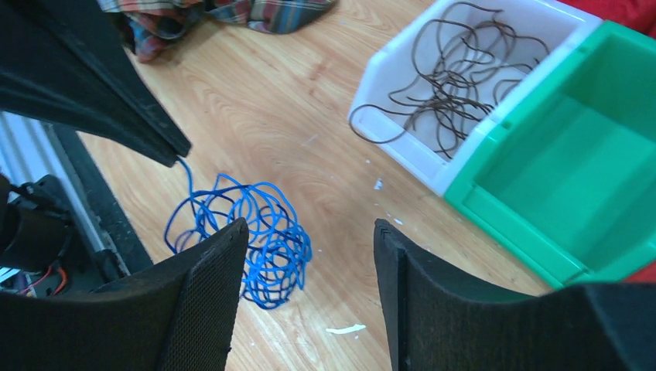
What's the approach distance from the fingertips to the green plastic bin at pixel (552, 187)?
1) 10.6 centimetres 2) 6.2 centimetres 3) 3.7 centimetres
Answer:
1)
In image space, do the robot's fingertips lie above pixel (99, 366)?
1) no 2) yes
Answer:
2)
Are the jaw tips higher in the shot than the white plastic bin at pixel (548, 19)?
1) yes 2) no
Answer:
2)
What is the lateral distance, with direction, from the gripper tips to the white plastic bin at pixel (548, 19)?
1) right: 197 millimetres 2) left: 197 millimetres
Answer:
1)
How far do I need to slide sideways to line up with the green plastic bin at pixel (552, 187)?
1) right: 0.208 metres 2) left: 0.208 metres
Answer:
1)
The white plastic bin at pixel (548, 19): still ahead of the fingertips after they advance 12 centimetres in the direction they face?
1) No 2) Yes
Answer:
2)
